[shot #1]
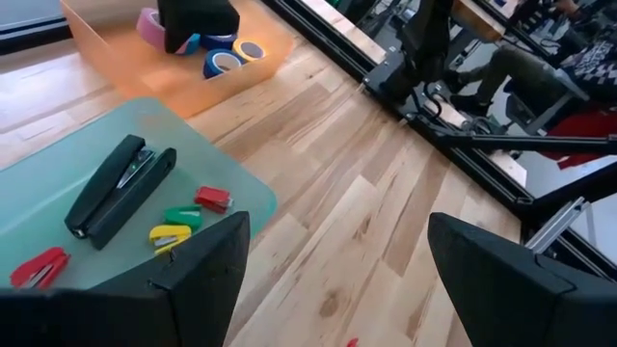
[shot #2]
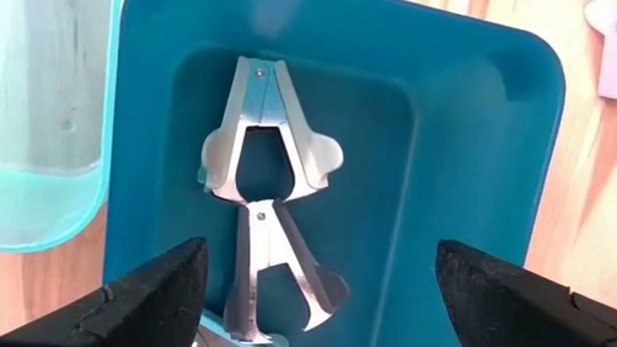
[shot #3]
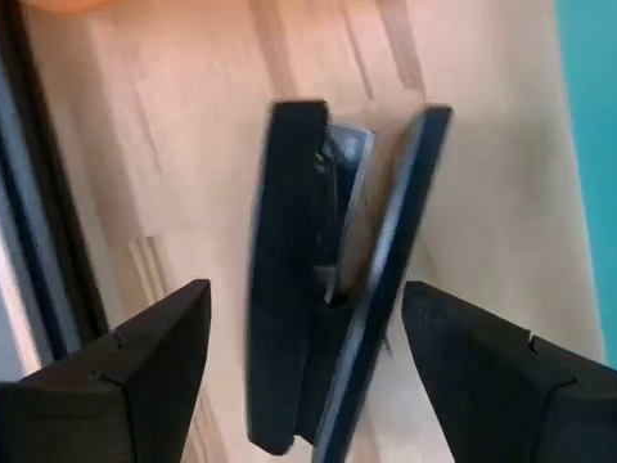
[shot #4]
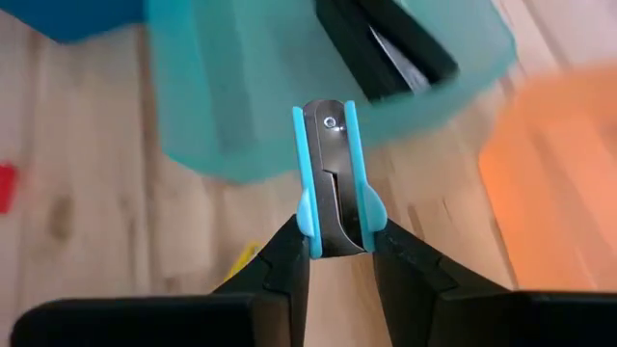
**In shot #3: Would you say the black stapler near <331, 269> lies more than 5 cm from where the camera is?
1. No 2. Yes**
2

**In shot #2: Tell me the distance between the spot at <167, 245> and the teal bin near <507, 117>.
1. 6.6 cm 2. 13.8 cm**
2

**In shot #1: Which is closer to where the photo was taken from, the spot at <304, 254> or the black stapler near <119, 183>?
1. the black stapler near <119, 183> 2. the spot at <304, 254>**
1

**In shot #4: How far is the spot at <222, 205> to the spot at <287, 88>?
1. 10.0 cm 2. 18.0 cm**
1

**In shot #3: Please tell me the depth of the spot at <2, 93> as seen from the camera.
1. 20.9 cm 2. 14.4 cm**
2

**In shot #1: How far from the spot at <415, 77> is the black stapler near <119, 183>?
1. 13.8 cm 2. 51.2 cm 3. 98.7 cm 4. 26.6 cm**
2

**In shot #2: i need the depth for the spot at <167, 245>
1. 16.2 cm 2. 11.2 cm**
1

